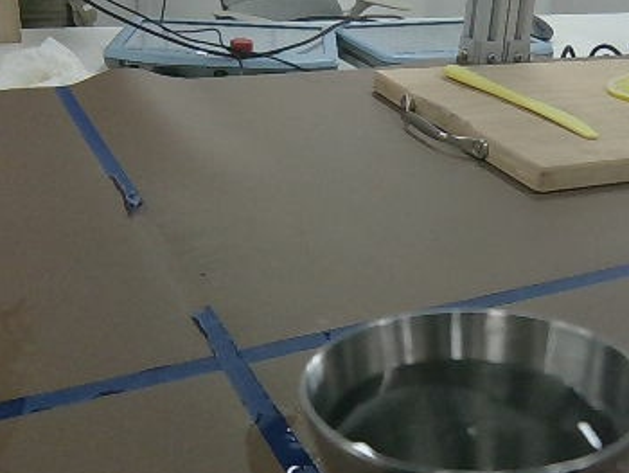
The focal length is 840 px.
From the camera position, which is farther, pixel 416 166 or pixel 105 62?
pixel 105 62

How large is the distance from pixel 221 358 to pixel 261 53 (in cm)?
79.4

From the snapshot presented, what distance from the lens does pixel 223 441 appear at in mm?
294

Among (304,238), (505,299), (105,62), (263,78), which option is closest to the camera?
(505,299)

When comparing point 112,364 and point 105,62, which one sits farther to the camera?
point 105,62

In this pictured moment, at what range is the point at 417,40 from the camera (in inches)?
48.41

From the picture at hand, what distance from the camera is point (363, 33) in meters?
1.259

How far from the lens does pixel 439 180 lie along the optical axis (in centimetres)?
52.3

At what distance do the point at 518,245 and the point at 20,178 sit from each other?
28.5 cm

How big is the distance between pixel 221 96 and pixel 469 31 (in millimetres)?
255

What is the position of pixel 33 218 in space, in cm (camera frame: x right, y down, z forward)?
(-14.5, -1.0, 45.1)

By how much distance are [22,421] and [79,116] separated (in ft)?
1.123

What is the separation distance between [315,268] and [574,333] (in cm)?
21.1

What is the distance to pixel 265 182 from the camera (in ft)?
1.666

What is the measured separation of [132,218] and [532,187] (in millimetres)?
238

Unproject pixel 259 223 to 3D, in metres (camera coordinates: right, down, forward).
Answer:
(-0.029, -0.007, 0.454)

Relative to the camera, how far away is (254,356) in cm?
34.1

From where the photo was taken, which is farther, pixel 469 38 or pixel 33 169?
pixel 469 38

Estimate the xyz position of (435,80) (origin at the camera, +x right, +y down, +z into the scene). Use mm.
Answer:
(99, -128, 673)

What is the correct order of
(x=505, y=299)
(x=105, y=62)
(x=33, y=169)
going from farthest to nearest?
(x=105, y=62), (x=33, y=169), (x=505, y=299)

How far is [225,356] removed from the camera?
0.341 meters

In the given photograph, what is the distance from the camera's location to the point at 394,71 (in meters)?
0.691

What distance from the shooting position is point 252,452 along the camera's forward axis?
0.288 metres
